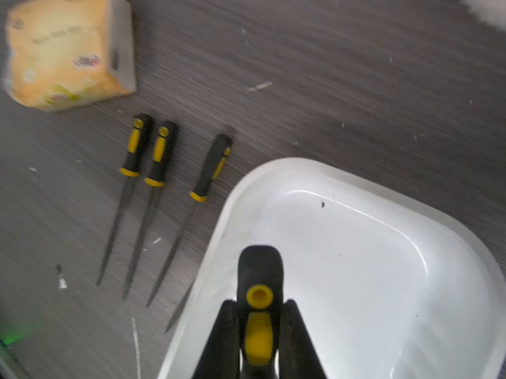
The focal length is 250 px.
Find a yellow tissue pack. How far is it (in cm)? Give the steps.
Position in the image: (69, 31)
Edge pixels: (10, 52), (133, 38)
Apparent span = sqrt((133 - 10)^2 + (52 - 38)^2) = 124 px
True span ≈ 13.0 cm
Distance from the camera = focal length * true span / apparent span = 250 * 13.0 / 124 = 26.2 cm
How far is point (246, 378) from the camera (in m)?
0.070
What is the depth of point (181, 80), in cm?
26.6
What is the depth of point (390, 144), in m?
0.207
